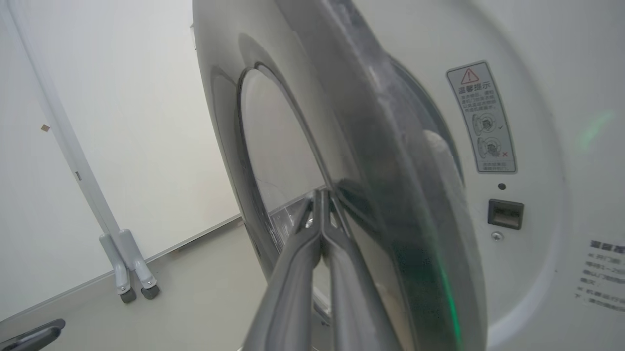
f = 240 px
Guess how far pixel column 118, row 124 is from the lens. I need it in cm. No need to be exact.
86 centimetres
What's the range from the camera to pixel column 153, row 101? I need it in cm. No need to be exact.
90 centimetres
Depth reading at pixel column 94, row 89? I need it in cm. No need to be exact.
81 centimetres
distance pixel column 49, row 252 and pixel column 87, row 83
I need it in cm. No need to be exact.
58 centimetres
Pixel column 153, row 101 is how far from pixel column 94, row 89? I need it in cm. No need to be exact.
18 centimetres
Determine the distance from pixel column 63, row 263 to pixel column 92, row 48. I need it in cm. No need to be exact.
74 centimetres
How far into the scene is pixel column 49, row 252, counting from the camera? I need it in cm. No need to be exact.
76 centimetres
Checking: how far is pixel column 87, row 83 from my camera right now? I need it in cm. No need to be exact.
79 centimetres
